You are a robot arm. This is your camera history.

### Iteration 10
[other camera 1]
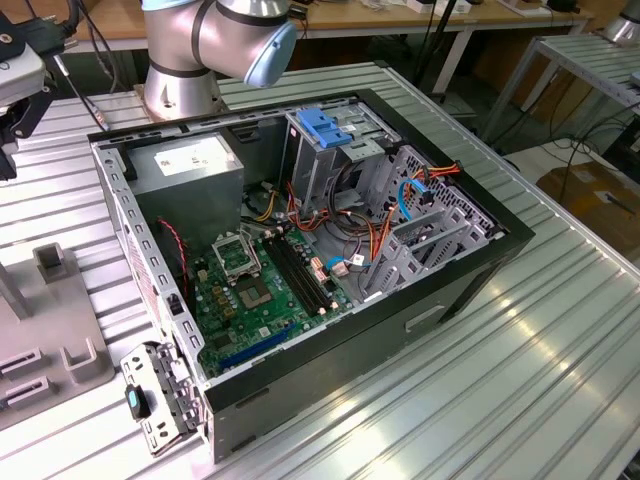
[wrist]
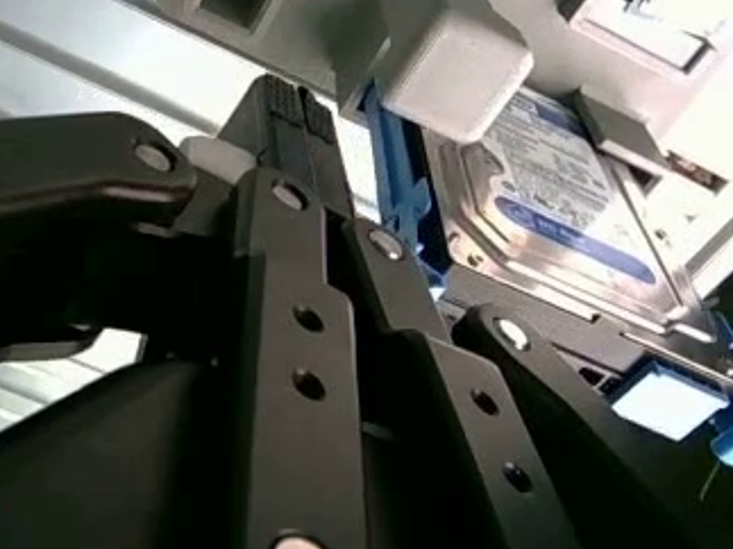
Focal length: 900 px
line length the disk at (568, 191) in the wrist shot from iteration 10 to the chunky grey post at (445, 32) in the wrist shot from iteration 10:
112 mm
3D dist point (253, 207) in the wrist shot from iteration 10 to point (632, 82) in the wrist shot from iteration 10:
295 mm

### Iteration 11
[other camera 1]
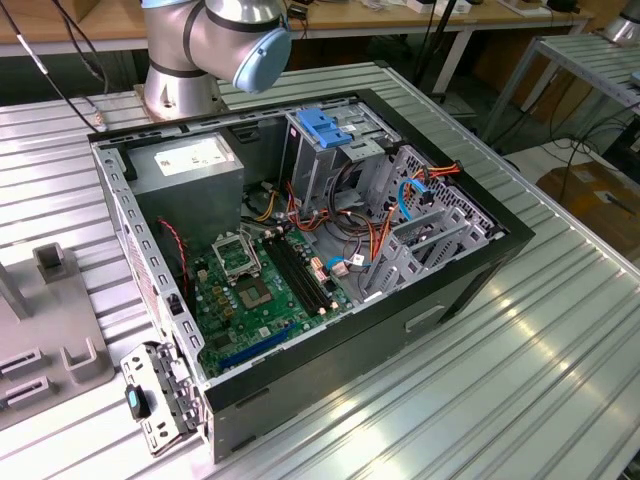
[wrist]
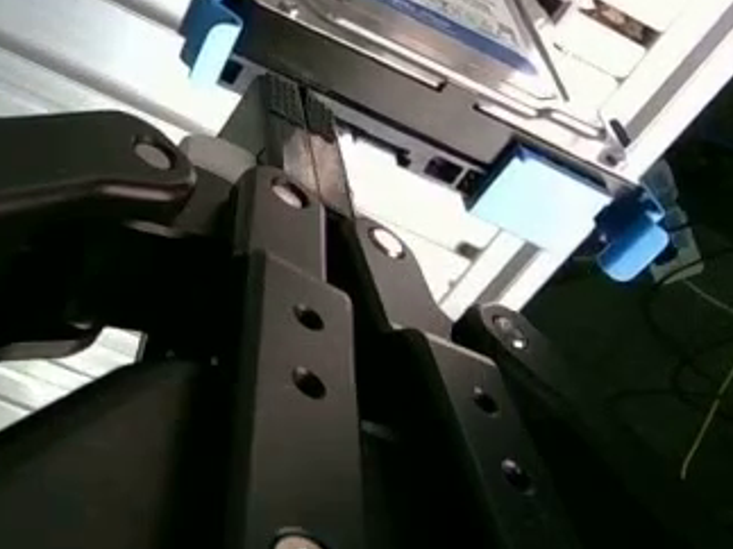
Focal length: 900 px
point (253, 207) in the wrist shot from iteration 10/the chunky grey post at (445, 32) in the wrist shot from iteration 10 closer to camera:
Point (253, 207) in the wrist shot from iteration 10
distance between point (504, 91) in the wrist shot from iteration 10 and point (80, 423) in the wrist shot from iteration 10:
165 mm
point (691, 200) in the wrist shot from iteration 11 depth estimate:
1353 mm
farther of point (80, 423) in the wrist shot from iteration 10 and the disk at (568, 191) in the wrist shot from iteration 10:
The disk at (568, 191) in the wrist shot from iteration 10
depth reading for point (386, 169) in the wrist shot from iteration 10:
284 mm
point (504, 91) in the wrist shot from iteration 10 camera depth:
220 mm
